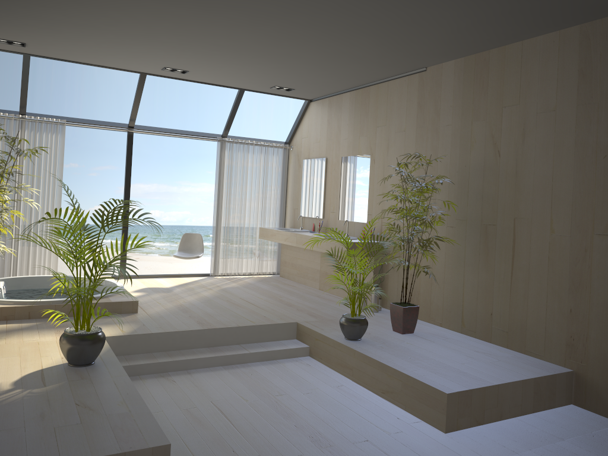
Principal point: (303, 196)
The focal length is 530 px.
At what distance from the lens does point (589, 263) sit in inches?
160

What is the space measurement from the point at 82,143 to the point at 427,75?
13640 mm

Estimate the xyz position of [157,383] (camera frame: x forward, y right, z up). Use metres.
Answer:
(4.10, -1.15, -1.46)

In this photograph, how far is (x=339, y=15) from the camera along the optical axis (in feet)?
14.2

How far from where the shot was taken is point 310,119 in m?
7.98

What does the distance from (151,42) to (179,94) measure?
12738mm

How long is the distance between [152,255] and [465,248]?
14063 mm

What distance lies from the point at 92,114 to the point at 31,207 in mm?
10890

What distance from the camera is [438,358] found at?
4.26 meters

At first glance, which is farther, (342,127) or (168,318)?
(342,127)

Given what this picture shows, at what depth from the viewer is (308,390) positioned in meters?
4.11

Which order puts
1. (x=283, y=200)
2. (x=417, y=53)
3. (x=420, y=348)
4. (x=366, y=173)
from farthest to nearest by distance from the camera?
1. (x=283, y=200)
2. (x=366, y=173)
3. (x=417, y=53)
4. (x=420, y=348)

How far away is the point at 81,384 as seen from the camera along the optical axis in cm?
328

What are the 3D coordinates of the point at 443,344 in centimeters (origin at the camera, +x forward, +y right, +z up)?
(472, 126, -133)

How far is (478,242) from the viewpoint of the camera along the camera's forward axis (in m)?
5.03

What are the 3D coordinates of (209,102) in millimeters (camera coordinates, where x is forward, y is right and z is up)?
(17994, -3222, 3220)

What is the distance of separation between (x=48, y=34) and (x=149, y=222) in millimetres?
2696

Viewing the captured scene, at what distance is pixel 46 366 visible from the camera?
359 centimetres

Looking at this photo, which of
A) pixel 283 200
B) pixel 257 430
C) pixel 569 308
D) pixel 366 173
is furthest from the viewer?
pixel 283 200

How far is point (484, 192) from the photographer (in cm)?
500

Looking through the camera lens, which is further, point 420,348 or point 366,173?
point 366,173

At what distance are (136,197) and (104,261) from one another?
1390 centimetres
